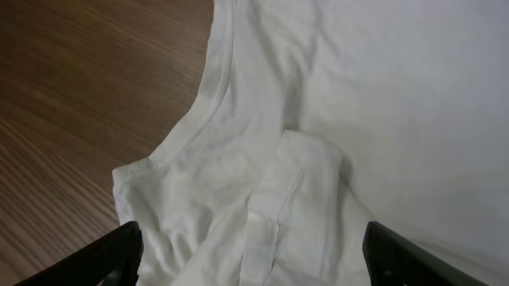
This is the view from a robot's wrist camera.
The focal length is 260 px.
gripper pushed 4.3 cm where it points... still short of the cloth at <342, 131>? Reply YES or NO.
YES
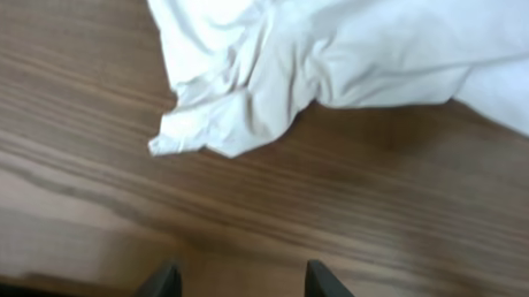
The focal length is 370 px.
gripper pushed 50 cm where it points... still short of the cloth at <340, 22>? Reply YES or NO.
NO
